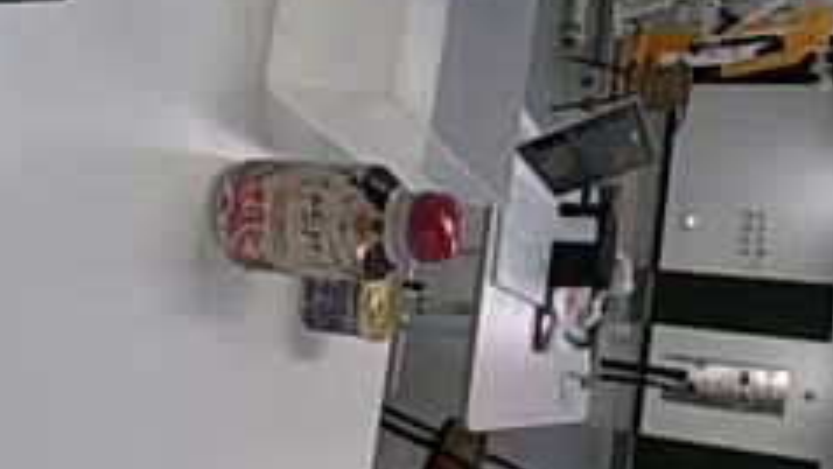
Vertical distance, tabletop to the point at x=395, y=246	11 cm
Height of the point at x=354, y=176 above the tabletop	8 cm
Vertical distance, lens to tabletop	27 cm
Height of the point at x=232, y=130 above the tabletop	0 cm
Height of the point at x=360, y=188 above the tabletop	9 cm
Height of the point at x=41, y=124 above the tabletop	0 cm
